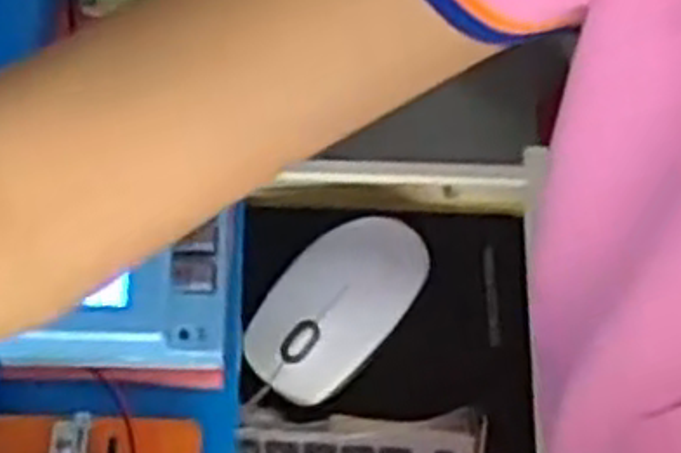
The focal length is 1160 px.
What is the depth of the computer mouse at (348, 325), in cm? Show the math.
Edges: (405, 222), (263, 392)
Physical size ≈ 11.0 cm
Apparent size = sqrt((405 - 263)^2 + (392 - 222)^2) = 222 px
Depth = focal length * physical size / apparent size = 1160 * 11.0 / 222 = 57.5 cm
